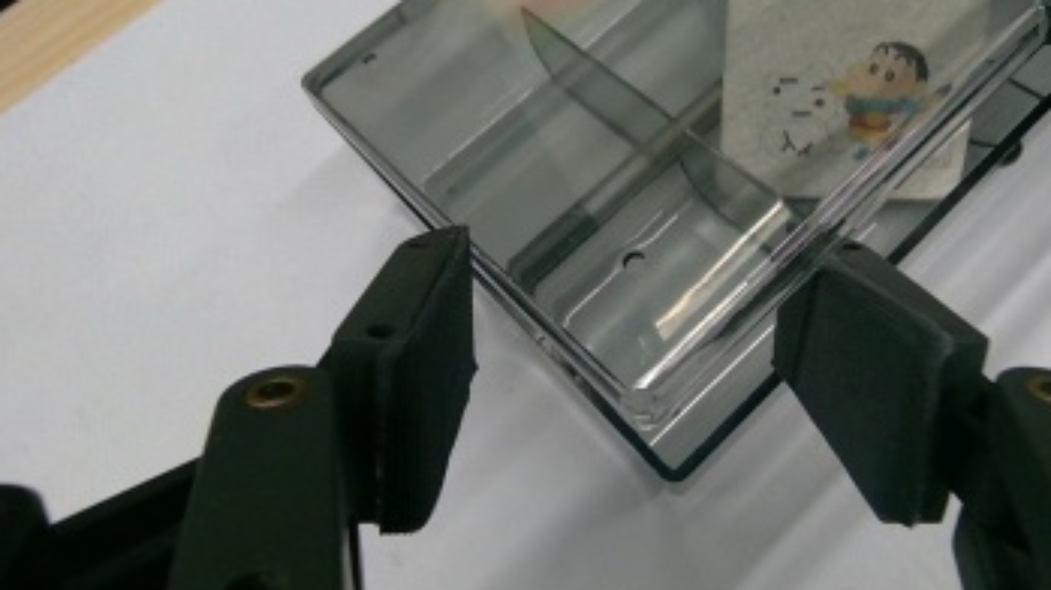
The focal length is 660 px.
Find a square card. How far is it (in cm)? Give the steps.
Location: (859, 13)
Opposite edges: (727, 67), (956, 67)
Span in the image = 956 − 727 = 229 px
Physical span ≈ 5.2 cm
Depth = focal length × physical span ÷ span in the image = 660 × 5.2 ÷ 229 = 15.0 cm
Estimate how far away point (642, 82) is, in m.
0.197
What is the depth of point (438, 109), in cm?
19.3
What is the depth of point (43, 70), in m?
0.281
